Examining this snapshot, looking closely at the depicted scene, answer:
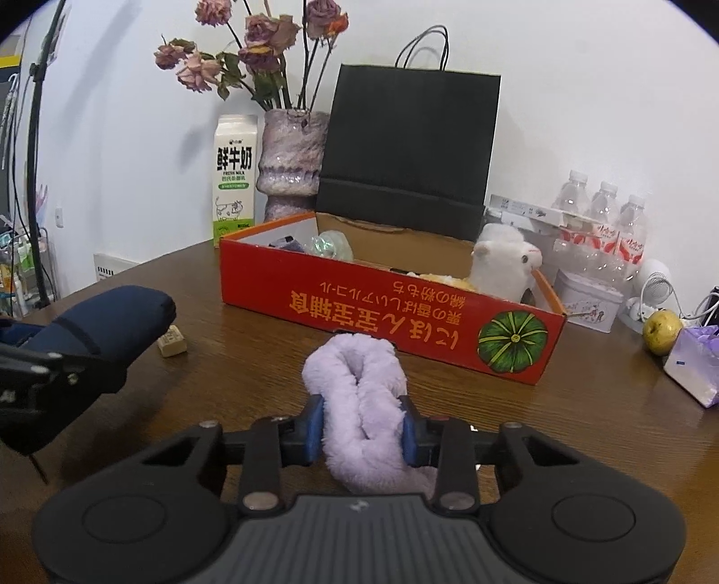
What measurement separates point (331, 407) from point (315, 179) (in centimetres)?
45.7

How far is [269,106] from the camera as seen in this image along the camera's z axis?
468 mm

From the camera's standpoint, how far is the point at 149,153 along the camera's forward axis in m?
0.69

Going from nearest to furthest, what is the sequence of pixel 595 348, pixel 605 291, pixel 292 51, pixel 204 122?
pixel 595 348
pixel 605 291
pixel 292 51
pixel 204 122

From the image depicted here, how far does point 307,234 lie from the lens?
0.47 meters

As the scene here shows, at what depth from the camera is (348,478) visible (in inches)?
4.35

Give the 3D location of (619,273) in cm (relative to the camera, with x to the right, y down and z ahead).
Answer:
(43.4, -8.5, 43.2)

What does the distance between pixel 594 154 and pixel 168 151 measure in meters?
0.94

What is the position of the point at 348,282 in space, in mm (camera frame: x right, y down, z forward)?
(-10, -35, 275)

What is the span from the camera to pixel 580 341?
0.36 metres

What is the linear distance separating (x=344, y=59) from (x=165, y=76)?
525mm

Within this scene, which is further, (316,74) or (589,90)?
(316,74)

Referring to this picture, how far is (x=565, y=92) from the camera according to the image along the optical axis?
1.266 feet

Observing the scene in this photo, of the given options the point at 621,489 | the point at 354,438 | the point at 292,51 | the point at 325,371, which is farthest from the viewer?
the point at 292,51

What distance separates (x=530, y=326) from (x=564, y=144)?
0.42m

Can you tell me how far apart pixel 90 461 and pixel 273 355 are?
0.17 meters

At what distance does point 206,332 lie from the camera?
279mm

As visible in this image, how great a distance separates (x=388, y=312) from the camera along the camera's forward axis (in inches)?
10.88

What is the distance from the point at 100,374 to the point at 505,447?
0.17 m

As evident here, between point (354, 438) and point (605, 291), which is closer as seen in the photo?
point (354, 438)

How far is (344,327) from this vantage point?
296mm

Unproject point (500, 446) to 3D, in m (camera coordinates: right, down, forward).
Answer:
(0.039, 0.034, 0.083)
